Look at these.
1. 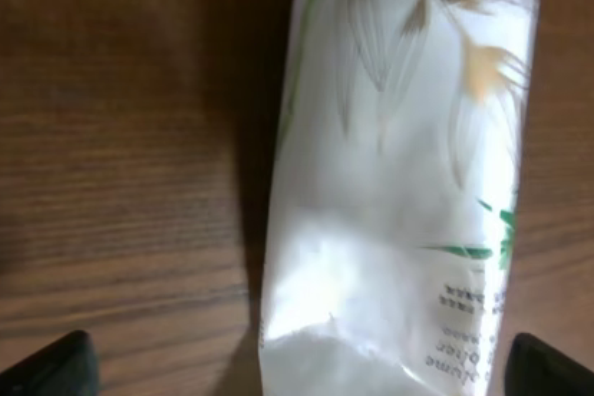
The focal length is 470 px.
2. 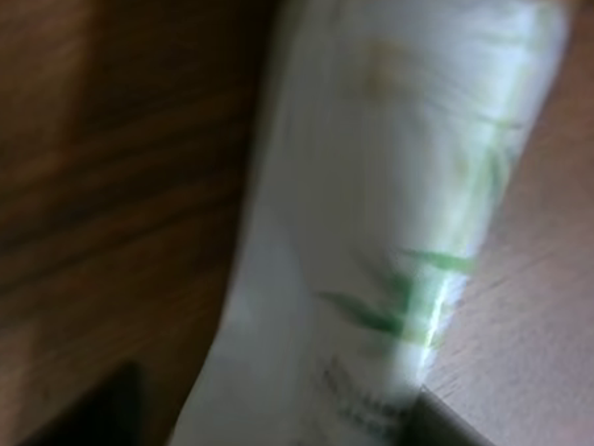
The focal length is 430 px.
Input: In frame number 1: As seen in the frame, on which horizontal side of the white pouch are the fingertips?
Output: left
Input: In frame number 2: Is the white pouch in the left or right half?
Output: right
